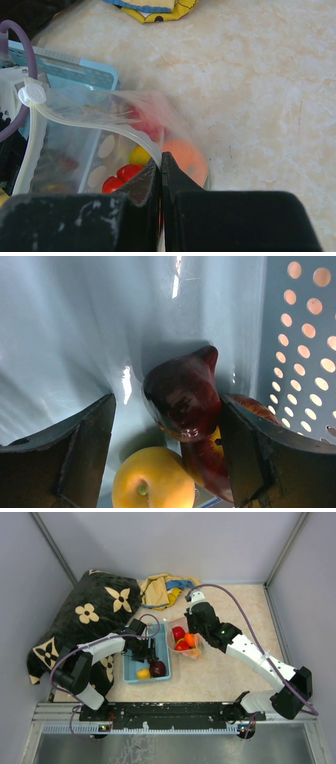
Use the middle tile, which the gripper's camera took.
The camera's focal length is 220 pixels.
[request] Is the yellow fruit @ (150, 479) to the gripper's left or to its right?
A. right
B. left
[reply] B
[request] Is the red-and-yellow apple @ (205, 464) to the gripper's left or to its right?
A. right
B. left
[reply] A
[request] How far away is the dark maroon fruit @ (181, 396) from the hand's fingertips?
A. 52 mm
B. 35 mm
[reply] B
